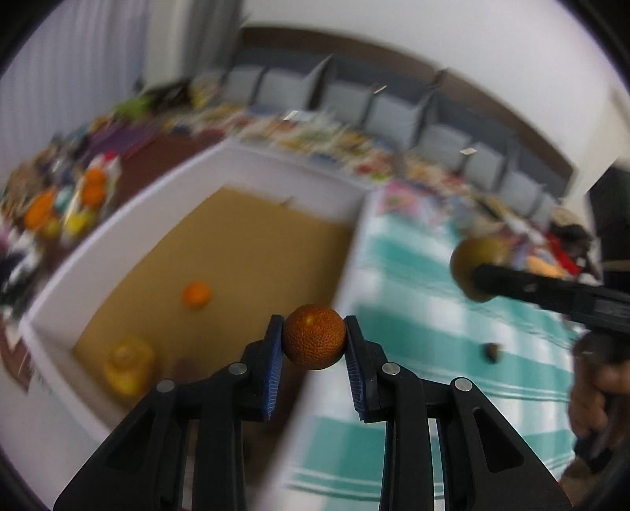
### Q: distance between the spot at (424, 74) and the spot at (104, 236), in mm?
Around 1565 millimeters.

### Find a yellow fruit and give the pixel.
(128, 363)

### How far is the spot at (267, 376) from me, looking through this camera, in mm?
Around 73 millimeters.

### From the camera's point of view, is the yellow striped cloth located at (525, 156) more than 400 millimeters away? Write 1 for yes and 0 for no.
No yellow striped cloth in view, so I can't say.

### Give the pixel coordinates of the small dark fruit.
(492, 351)

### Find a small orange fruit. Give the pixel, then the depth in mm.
(196, 294), 281 millimeters

